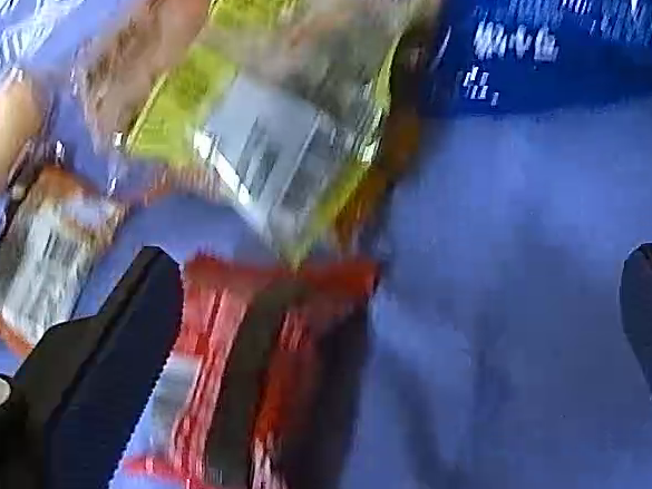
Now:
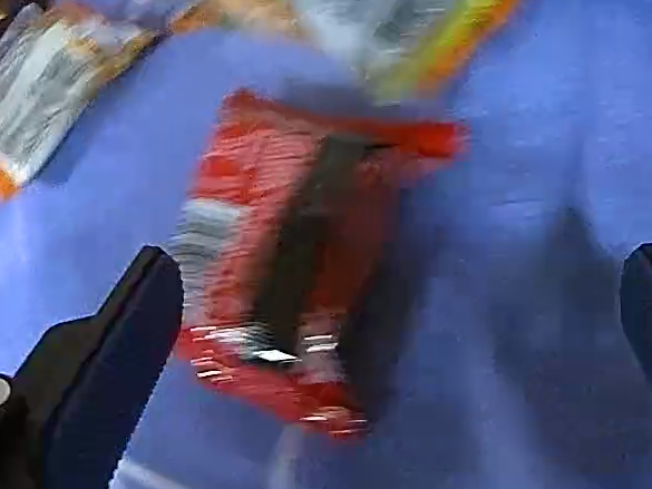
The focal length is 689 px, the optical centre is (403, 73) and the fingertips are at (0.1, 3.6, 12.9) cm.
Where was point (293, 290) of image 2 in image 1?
[245, 425]
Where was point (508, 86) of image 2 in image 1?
[416, 220]
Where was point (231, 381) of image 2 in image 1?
out of view
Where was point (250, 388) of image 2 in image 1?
out of view
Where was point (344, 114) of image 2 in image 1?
[288, 261]
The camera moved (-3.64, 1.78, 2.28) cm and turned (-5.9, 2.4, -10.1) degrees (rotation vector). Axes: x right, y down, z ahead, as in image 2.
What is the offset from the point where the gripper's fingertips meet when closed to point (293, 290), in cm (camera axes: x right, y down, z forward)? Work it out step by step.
Match in image 1: (245, 425)
Lens distortion: too large to triangulate
Depth ≈ 13.1 cm
Right of the camera ≈ -2.2 cm
Down from the camera ≈ 4.3 cm
From the fingertips = (right, down, depth) - fingertips = (-2.2, 4.3, 13.1) - (0.1, 3.6, 12.9) = (-2.3, 0.7, 0.2) cm
Between the fingers? maybe
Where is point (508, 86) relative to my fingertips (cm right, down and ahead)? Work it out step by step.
Match in image 1: (416, 220)
Lens distortion: small
Corrected for the turn = (416, 220) rotated by (5.9, -2.4, 10.1) degrees = (368, 145)
Parallax in x = 368 - 508 = -140 px
Pixels from centre = 368 - 403 = -35 px
Depth = (focal length · move right - pixels from centre · move ahead) / parallax = (689 · (-3.64) - (-35) · 2.28) / (-140) = (-2507.96 - (-79.8)) / (-140) = -2428.16 / (-140) = 17.3 cm
Right of the camera = (x - centre x) · depth / focal length = (508 - 403) · 17.3 / 689 = 2.6 cm
Down from the camera = (y - centre y) · depth / focal length = (86 - 73) · 17.3 / 689 = 0.3 cm
From the fingertips = (right, down, depth) - fingertips = (2.6, 0.3, 17.3) - (0.1, 3.6, 12.9) = (2.5, -3.3, 4.4) cm
Between the fingers? no
